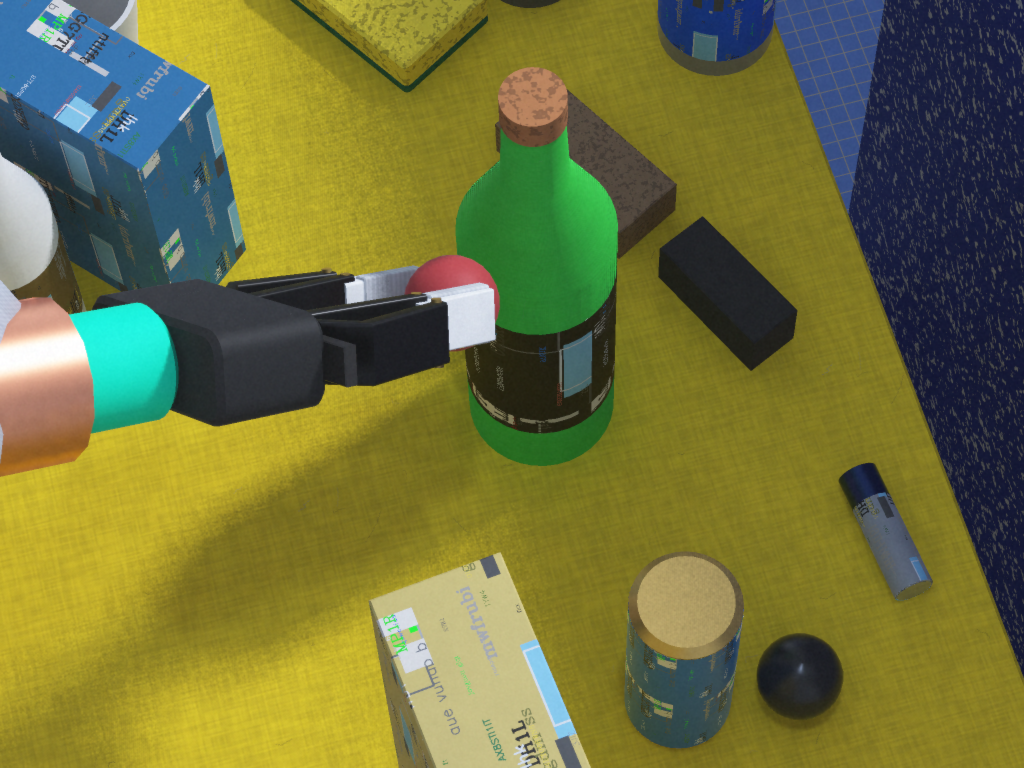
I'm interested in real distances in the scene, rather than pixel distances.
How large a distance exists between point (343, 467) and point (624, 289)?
0.180 meters

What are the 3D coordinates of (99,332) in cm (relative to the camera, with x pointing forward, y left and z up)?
(113.4, 16.5, 2.1)

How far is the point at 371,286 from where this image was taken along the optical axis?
1254 mm

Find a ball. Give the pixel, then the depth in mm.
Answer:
[799,676], 1373 mm

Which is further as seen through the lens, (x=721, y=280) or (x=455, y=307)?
(x=721, y=280)

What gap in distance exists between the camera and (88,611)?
4.728ft

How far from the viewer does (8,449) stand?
110.3 centimetres

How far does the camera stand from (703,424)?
4.854ft

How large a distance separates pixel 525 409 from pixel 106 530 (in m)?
0.230

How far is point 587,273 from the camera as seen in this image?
130.4 centimetres

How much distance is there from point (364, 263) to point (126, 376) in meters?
0.404

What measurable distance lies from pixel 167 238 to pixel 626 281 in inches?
9.91

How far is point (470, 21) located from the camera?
1.573m

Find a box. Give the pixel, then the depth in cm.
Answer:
[727, 293], 147.6 cm

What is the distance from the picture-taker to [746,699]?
1412mm

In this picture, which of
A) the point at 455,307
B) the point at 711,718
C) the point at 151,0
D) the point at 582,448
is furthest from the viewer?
the point at 151,0

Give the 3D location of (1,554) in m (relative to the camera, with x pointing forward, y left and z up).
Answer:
(1.456, 0.263, -0.088)

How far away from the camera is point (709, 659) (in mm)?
1291

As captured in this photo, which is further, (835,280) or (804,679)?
(835,280)
